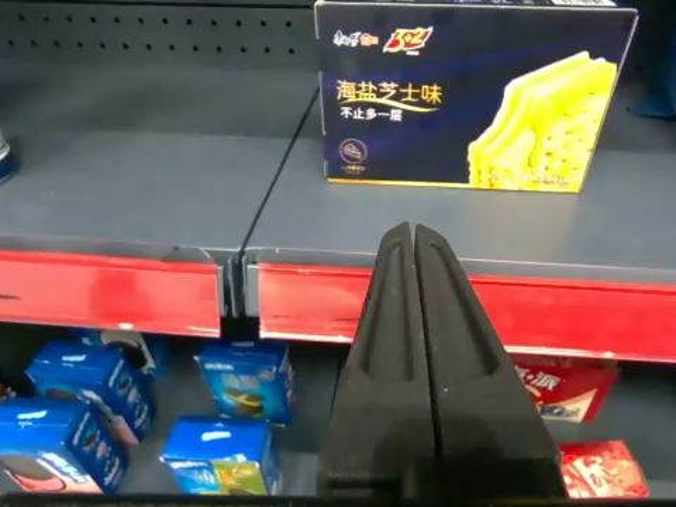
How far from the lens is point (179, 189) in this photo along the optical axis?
1.005 feet

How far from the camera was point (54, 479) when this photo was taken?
51.3 cm

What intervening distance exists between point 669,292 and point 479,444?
0.220 meters

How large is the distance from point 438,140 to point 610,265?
0.393ft

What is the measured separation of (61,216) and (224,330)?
0.119m

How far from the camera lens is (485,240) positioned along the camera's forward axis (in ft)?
0.818

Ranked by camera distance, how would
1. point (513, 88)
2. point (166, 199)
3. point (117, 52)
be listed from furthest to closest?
point (117, 52) > point (166, 199) > point (513, 88)

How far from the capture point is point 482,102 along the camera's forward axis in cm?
25.5

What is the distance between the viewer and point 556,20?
0.223 m

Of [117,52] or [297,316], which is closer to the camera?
[297,316]

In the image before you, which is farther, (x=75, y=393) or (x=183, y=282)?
(x=75, y=393)

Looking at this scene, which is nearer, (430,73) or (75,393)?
(430,73)

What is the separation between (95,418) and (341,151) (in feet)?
1.377

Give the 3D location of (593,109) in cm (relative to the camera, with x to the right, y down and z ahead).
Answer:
(14.5, -8.2, 24.7)

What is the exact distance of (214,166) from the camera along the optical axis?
327 millimetres

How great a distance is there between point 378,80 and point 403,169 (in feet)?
0.189

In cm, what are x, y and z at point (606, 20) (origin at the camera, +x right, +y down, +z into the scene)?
(13.6, -11.8, 21.9)

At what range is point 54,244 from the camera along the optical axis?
27.1cm

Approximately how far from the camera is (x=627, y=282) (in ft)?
0.740

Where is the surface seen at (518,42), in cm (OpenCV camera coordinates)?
(9.5, -11.1, 23.3)

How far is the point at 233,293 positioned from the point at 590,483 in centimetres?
41.0

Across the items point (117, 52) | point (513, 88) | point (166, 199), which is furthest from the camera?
point (117, 52)

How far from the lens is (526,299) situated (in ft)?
0.761
